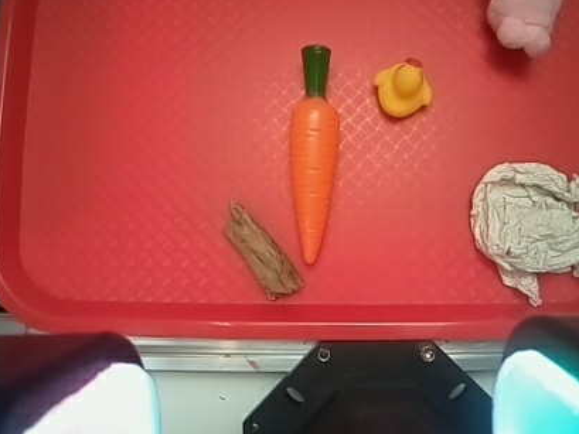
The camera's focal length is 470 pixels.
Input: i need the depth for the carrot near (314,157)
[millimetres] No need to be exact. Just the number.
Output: 274
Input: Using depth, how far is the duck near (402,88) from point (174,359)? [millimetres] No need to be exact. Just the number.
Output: 218
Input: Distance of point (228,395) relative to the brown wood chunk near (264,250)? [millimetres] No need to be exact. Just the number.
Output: 93
